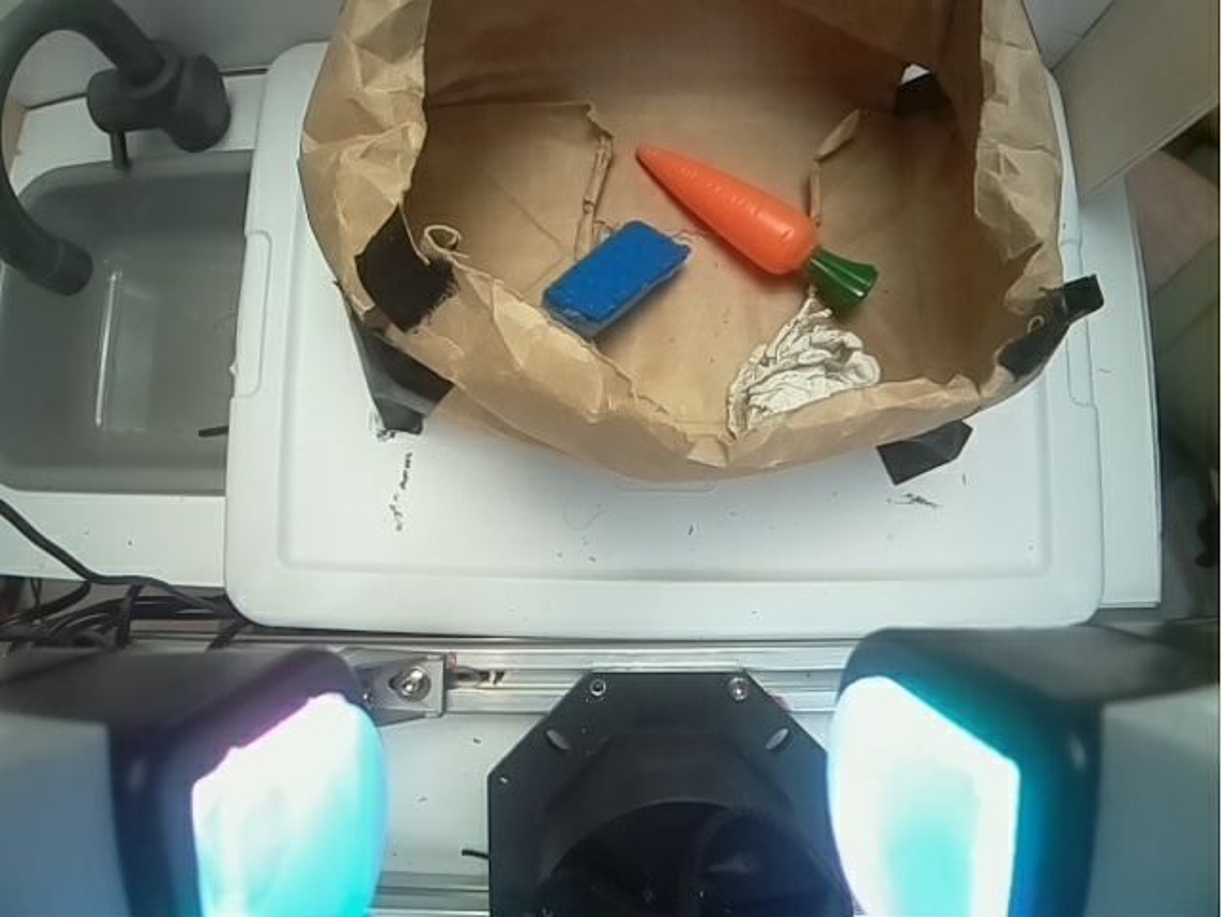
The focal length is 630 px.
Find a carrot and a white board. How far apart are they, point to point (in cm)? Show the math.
Carrot: pixel (736, 213), depth ≈ 27.5 cm
White board: pixel (648, 535), depth ≈ 28.4 cm
Difference in the image plane ≈ 14.8 cm
Depth difference = 28.4 − 27.5 = 0.9 cm
Straight-line distance = √(difference in the image plane² + depth difference²) = √(14.8² + 0.9²) = 14.8 cm
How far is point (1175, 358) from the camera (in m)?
0.386
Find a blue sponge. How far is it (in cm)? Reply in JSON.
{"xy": [617, 277], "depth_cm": 25.9}
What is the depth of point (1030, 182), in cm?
18.5
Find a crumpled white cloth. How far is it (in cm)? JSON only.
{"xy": [799, 369], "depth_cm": 24.7}
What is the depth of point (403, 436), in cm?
29.3
